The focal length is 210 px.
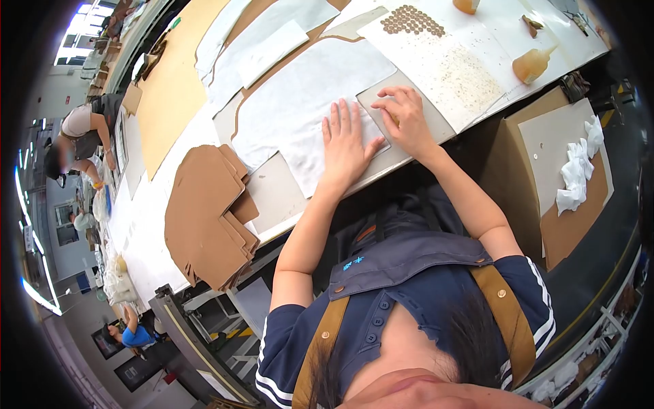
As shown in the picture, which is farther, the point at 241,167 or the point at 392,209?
the point at 392,209

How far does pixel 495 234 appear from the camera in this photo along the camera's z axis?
29.1cm

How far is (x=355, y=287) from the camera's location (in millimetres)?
263

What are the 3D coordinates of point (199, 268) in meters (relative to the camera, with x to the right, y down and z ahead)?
(-0.401, 0.189, 0.491)

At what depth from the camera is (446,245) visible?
270 millimetres

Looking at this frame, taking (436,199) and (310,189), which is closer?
(310,189)

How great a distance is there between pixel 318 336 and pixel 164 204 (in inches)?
28.84

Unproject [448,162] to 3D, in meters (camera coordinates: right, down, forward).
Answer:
(0.201, -0.073, 0.337)

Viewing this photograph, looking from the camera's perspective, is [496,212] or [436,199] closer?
[496,212]

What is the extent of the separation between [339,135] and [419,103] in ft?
0.55

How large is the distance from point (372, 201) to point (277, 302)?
0.41m

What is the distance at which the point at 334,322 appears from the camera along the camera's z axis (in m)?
0.23

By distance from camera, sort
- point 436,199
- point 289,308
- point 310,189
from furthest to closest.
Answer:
point 436,199 > point 310,189 > point 289,308

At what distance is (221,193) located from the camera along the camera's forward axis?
45.7cm

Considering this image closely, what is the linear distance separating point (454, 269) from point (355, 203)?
0.44 m

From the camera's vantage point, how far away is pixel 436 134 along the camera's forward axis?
36.7 centimetres

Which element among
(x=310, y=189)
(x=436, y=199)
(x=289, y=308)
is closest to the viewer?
(x=289, y=308)

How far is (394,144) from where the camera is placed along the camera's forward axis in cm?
38.9

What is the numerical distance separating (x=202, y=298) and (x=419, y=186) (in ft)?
3.12

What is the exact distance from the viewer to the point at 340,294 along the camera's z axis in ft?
0.87

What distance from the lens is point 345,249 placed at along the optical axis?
1.935 ft

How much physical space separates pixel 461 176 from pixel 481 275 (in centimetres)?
19.3

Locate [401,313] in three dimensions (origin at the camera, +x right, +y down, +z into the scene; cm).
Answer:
(7.9, 13.7, 22.5)
